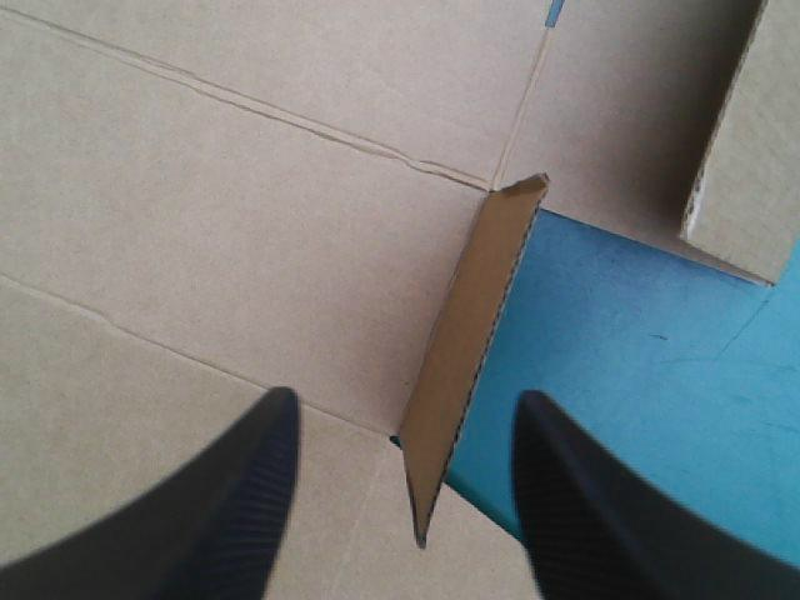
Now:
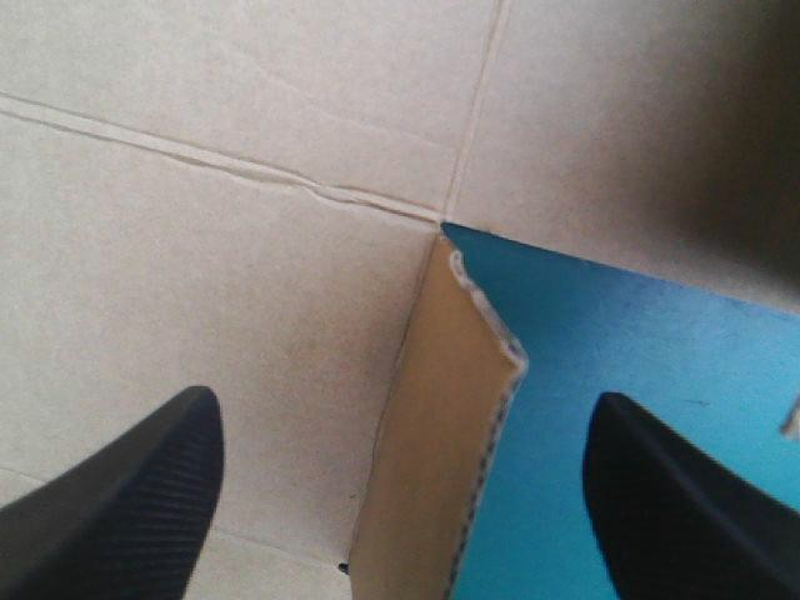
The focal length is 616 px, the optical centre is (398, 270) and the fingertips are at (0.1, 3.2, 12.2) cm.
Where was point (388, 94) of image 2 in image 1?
[463, 103]
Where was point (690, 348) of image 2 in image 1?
[655, 295]
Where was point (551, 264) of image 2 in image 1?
[562, 225]
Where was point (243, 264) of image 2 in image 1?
[351, 208]
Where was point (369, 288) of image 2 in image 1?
[435, 232]
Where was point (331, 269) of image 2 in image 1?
[411, 217]
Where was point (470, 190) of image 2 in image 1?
[511, 170]
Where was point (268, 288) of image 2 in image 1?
[366, 226]
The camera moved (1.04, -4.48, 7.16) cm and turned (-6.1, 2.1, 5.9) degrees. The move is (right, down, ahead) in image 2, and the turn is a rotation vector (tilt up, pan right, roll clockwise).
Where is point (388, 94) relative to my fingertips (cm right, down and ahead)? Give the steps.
In image 1: (463, 103)
Lens distortion: small
With the camera's turn undone = (463, 103) rotated by (6.1, -2.1, -5.9) degrees = (421, 26)
Disparity in y = 26 - 94 = -68 px
Pixels from centre = 26 - 270 = -244 px
Depth = (focal length * move down - pixels from centre * move ahead) / disparity = (616 * (-4.48) - (-244) * 7.16) / (-68) = (-2759.68 - (-1747.04)) / (-68) = -1012.64 / (-68) = 14.9 cm
Right of the camera = (x - centre x) * depth / focal length = (388 - 398) * 14.9 / 616 = -0.2 cm
Down from the camera = (y - centre y) * depth / focal length = (94 - 270) * 14.9 / 616 = -4.3 cm
From the fingertips = (right, down, depth) - fingertips = (-0.2, -4.3, 14.9) - (0.1, 3.2, 12.2) = (-0.3, -7.5, 2.7) cm
Would the fingertips close on that exact spot? no
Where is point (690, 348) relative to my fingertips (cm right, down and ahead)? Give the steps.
In image 1: (655, 295)
Lens distortion: small
With the camera's turn undone = (655, 295) rotated by (6.1, -2.1, -5.9) degrees = (628, 204)
Disparity in y = 204 - 348 = -144 px
Pixels from centre = 204 - 270 = -66 px
Depth = (focal length * move down - pixels from centre * move ahead) / disparity = (616 * (-4.48) - (-66) * 7.16) / (-144) = (-2759.68 - (-472.56)) / (-144) = -2287.12 / (-144) = 15.9 cm
Right of the camera = (x - centre x) * depth / focal length = (690 - 398) * 15.9 / 616 = 7.5 cm
Down from the camera = (y - centre y) * depth / focal length = (348 - 270) * 15.9 / 616 = 2.0 cm
From the fingertips = (right, down, depth) - fingertips = (7.5, 2.0, 15.9) - (0.1, 3.2, 12.2) = (7.4, -1.2, 3.7) cm
Would the fingertips close on that exact spot? no
